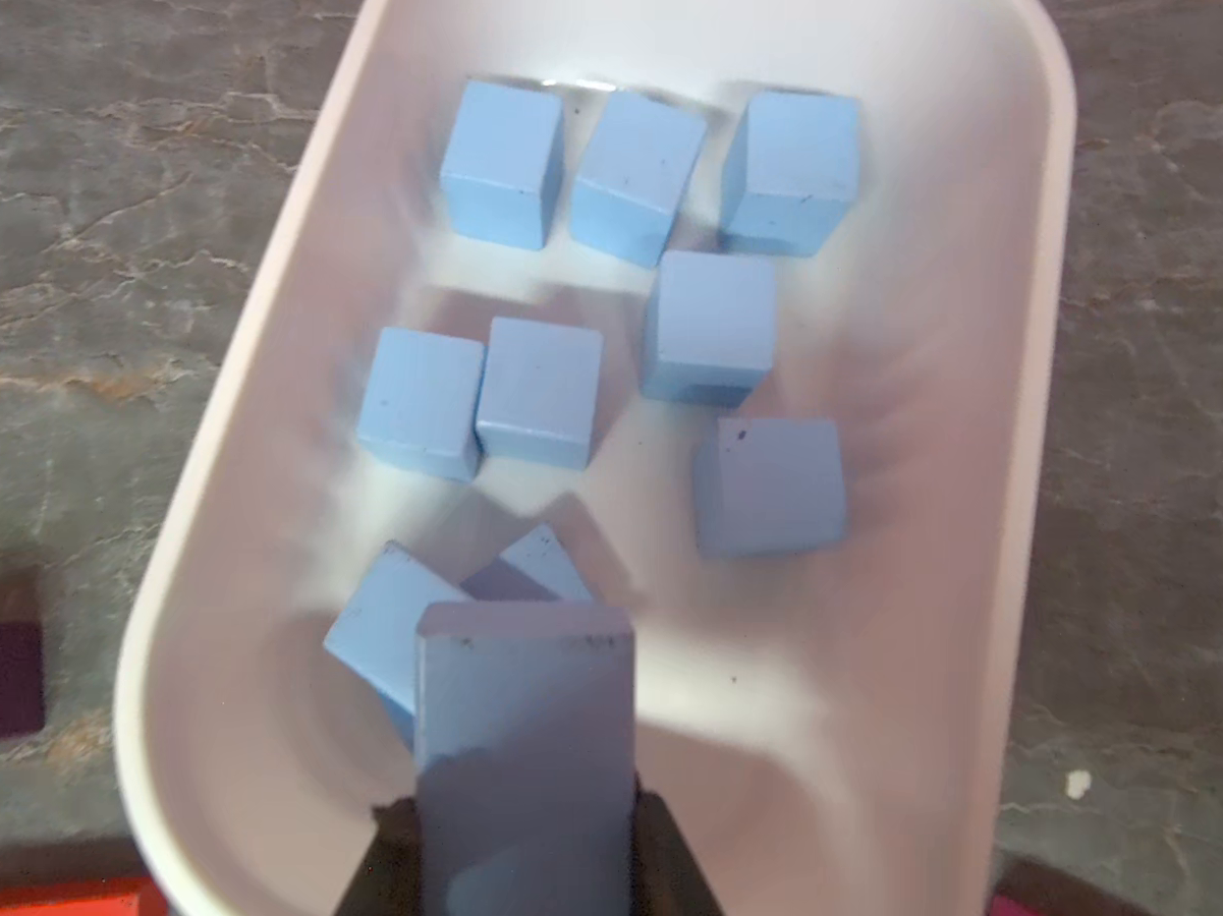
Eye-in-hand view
(1) What's the grasp width for the blue block near (643, 148)? [centimetres]
Solution: 3.0
(2) Depth reading at the white tray? [centimetres]
Solution: 18.0
(3) What depth does the camera see the blue block near (643, 148) at? [centimetres]
Solution: 19.0
(4) the depth at the paler blue cube near (507, 139)? [centimetres]
Solution: 19.3
